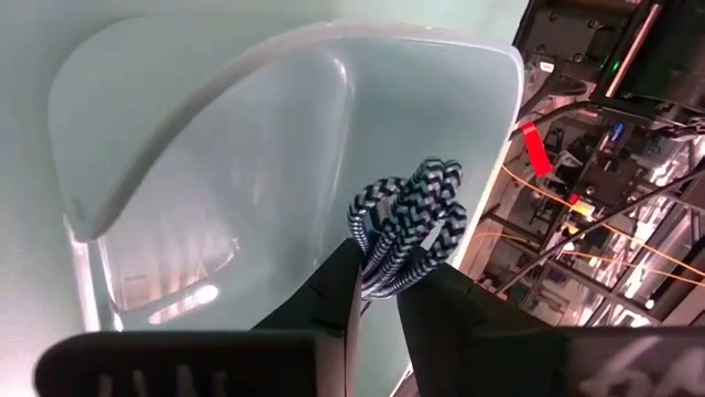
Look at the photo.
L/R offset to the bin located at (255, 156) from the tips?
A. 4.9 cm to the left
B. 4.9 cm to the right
A
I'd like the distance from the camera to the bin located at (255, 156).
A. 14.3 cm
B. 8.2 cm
A
